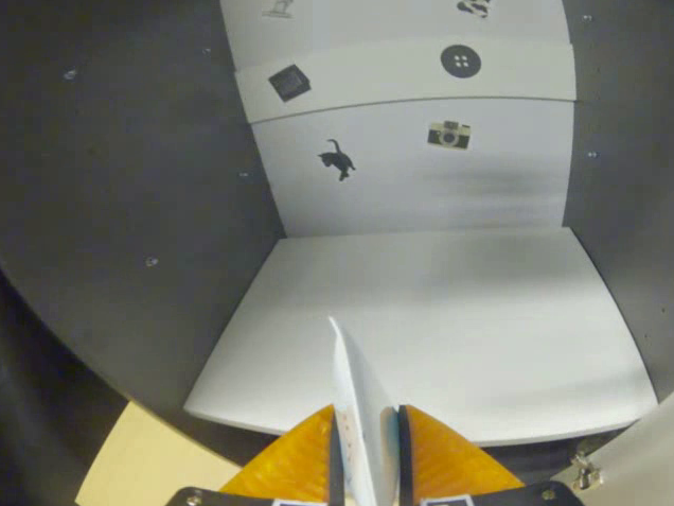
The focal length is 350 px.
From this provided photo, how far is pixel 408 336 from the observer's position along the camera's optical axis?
0.26 metres

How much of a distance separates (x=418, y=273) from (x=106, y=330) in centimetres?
27.0

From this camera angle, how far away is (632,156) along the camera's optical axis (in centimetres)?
17.9

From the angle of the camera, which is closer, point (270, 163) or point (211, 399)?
point (211, 399)

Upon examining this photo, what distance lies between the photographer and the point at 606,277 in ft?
0.80

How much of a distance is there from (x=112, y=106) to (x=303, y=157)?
232 mm

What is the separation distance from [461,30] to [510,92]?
9.1cm

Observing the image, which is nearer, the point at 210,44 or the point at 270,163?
the point at 210,44

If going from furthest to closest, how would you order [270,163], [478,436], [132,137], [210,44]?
[270,163]
[210,44]
[132,137]
[478,436]

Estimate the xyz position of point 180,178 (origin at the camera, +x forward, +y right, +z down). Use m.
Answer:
(0.264, -0.131, -0.072)

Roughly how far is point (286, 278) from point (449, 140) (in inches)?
9.45

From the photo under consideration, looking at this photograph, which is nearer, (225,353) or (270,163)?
(225,353)

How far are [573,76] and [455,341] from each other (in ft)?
1.06

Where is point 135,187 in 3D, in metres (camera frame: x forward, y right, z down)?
(0.216, -0.145, -0.056)

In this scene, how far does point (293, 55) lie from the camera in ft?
1.02

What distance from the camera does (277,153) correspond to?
0.39m

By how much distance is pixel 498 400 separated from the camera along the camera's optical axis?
0.613ft

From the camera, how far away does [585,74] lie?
220 mm

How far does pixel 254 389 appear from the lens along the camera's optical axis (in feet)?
0.79

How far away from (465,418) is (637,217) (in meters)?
0.21

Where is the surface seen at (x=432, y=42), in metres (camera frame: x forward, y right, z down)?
(0.278, 0.088, -0.244)

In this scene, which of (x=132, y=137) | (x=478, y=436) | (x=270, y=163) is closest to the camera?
(x=478, y=436)

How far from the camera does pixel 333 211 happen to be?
0.42 metres
